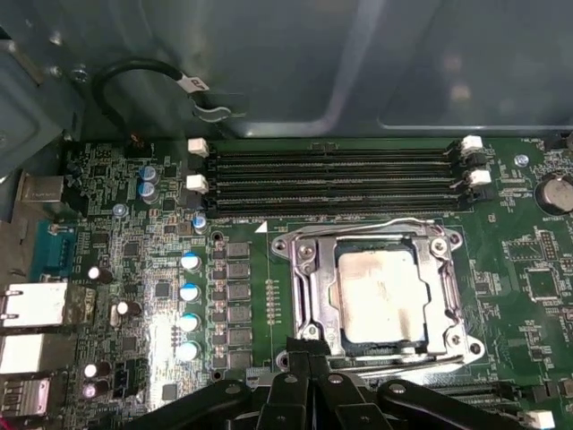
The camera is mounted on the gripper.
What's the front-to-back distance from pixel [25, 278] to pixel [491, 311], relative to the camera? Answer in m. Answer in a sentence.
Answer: Compared with pixel [25, 278], pixel [491, 311] is farther from the lens by 0.026 metres.
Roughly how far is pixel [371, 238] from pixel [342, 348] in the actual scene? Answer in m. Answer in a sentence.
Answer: Between pixel [371, 238] and pixel [342, 348], the distance is 0.057 metres.
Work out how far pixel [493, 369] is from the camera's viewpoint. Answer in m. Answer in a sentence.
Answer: The camera is separated from pixel [493, 369] by 0.175 metres.
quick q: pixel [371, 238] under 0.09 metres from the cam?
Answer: No.
